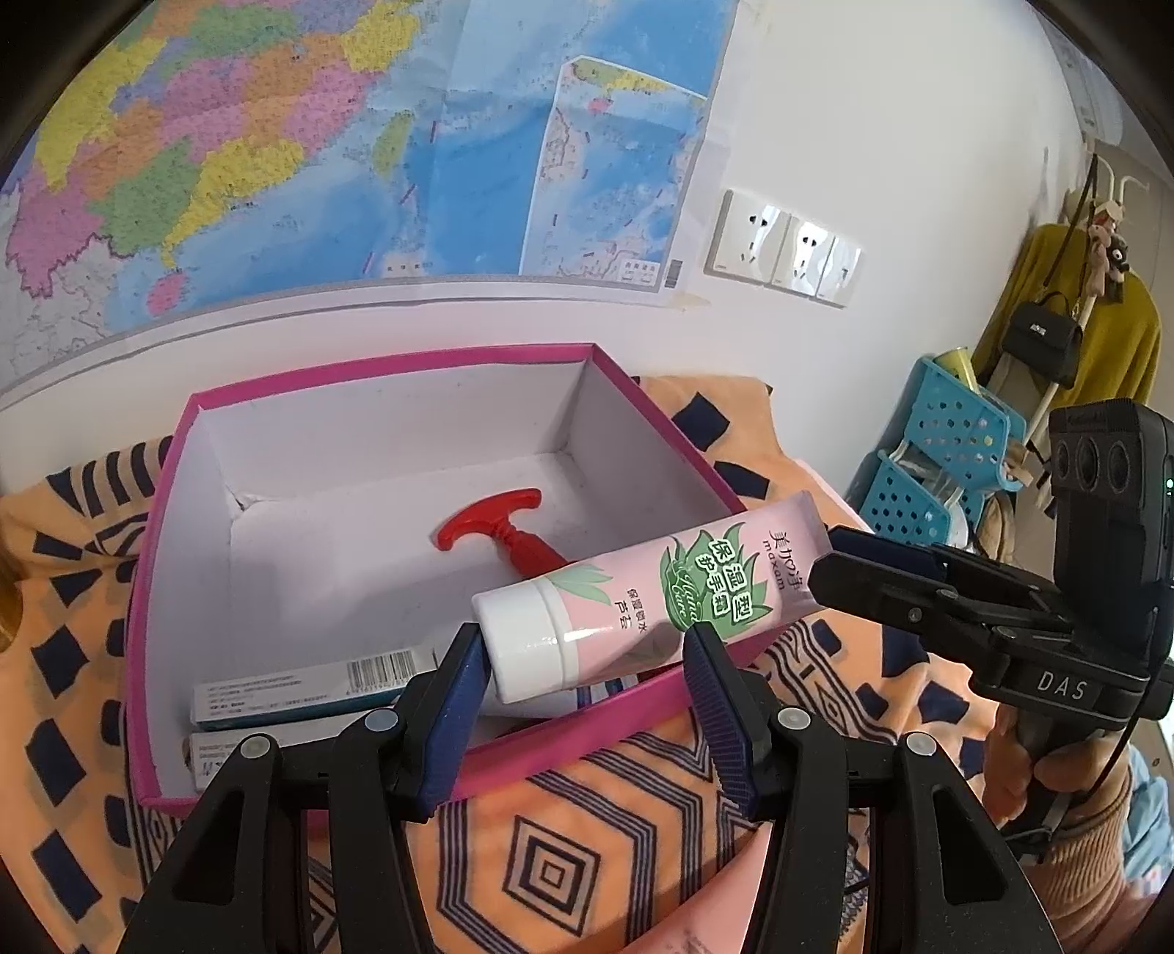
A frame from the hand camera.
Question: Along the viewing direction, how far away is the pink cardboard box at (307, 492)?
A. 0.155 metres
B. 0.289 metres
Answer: B

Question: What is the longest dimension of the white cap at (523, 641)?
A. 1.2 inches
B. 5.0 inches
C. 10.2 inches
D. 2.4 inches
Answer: A

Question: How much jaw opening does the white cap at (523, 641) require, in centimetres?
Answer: 1.8 centimetres

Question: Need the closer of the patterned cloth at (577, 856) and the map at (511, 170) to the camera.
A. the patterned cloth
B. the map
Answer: A

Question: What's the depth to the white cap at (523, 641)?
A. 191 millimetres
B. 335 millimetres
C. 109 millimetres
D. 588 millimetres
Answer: C

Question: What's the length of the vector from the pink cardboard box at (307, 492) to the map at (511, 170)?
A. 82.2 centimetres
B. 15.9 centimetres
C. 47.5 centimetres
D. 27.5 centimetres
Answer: D

